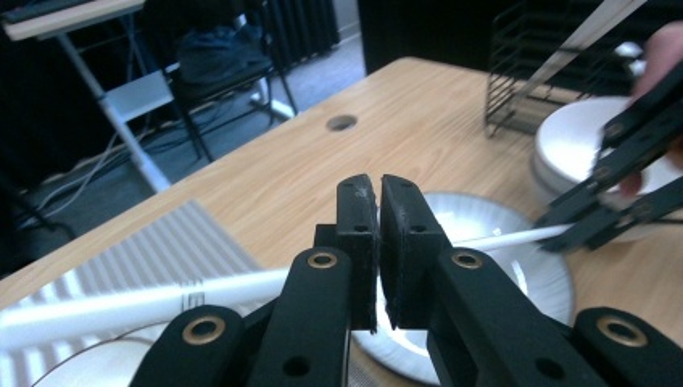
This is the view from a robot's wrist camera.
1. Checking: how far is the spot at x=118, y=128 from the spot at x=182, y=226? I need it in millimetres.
~1466mm
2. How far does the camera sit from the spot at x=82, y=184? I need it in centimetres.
~170.2cm
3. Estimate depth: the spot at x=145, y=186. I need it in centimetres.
~163.7cm
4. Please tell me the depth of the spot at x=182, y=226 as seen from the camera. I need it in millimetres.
~423mm
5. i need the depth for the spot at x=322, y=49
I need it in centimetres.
~250.3cm
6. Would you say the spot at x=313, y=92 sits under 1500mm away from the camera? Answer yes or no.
no
